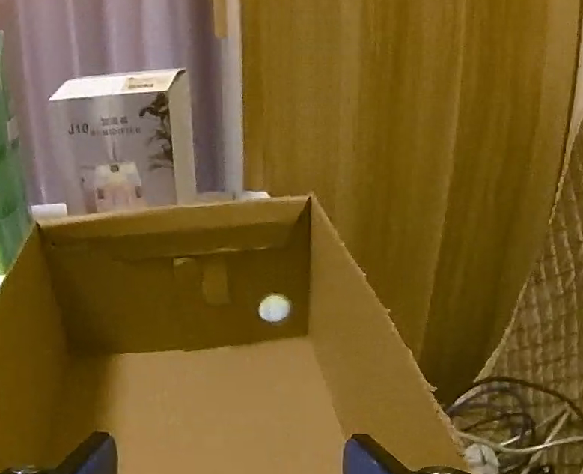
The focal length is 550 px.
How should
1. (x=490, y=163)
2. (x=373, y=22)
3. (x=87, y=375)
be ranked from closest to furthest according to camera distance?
(x=87, y=375) < (x=373, y=22) < (x=490, y=163)

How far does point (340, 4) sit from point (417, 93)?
15.9 centimetres

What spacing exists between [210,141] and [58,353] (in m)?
1.16

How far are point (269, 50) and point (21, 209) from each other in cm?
35.6

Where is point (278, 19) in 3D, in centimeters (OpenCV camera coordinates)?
(-1.1, -27.4, 66.8)

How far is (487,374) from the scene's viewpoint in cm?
84.7

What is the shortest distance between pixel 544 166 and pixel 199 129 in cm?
94.4

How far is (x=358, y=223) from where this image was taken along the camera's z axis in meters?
0.81

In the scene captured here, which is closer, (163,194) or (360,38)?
(163,194)

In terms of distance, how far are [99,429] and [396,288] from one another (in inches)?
23.03

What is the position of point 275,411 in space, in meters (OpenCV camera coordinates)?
(-0.011, 0.125, 0.392)

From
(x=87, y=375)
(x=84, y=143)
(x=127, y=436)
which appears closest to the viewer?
(x=127, y=436)

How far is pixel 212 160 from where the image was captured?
4.986ft

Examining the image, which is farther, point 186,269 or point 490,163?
point 490,163

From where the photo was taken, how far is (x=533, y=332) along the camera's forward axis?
751 millimetres

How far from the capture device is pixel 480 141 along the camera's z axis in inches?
30.63

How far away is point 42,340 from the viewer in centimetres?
35.8

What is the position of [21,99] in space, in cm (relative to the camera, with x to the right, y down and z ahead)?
(-73.3, -40.1, 140.0)

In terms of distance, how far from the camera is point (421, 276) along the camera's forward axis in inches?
33.92

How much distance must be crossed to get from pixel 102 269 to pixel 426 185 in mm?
526

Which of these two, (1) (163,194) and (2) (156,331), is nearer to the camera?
(2) (156,331)

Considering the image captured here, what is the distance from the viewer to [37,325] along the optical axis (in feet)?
1.16

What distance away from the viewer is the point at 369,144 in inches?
29.79
